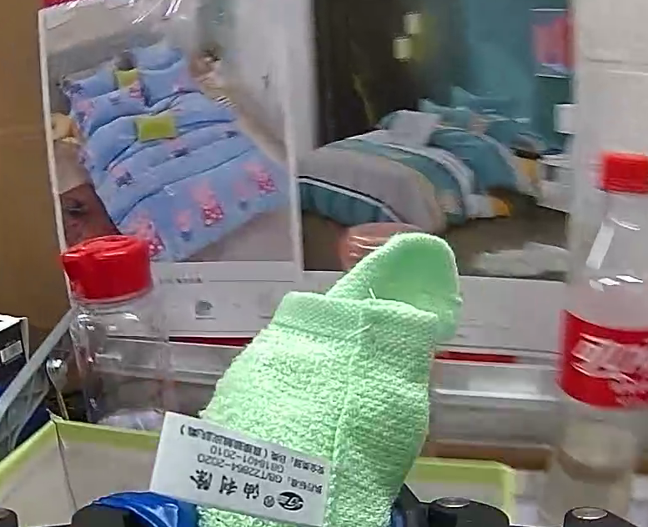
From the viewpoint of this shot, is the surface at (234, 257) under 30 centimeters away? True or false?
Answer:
false
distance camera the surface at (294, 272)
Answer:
46.9 centimeters
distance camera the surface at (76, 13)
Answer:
44.7 centimeters
